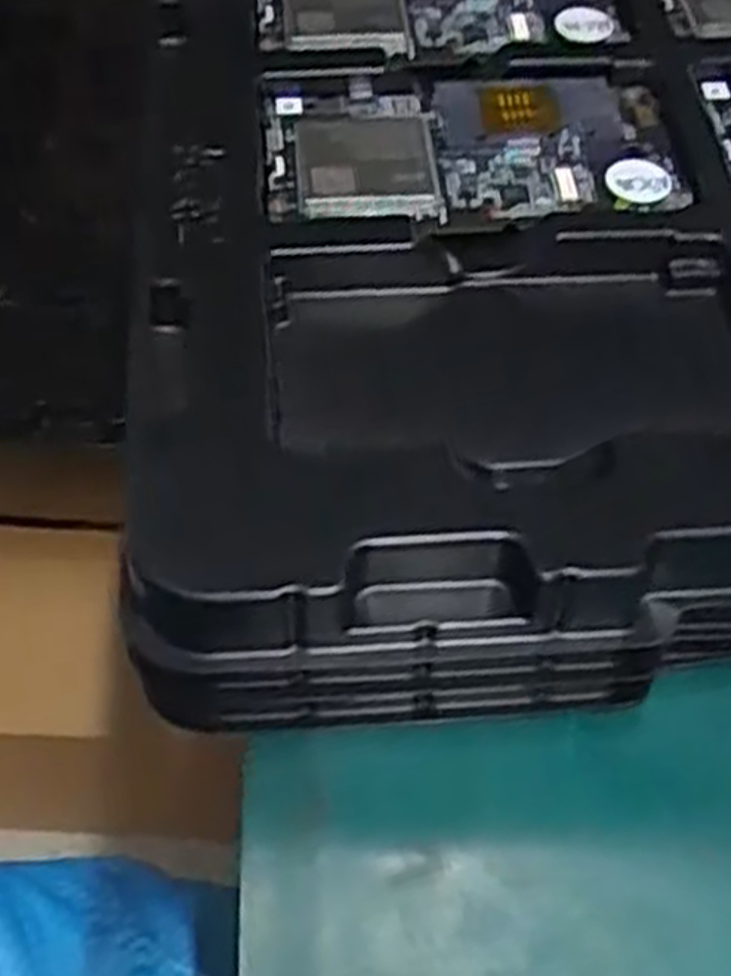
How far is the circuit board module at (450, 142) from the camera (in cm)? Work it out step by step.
Opposite edges: (266, 150), (670, 150)
Real size ~ 12.6 cm
Size in the image = 670 - 266 = 404 px
Focal length ~ 1150 px
Depth = focal length * real size / size in the image = 1150 * 12.6 / 404 = 35.9 cm
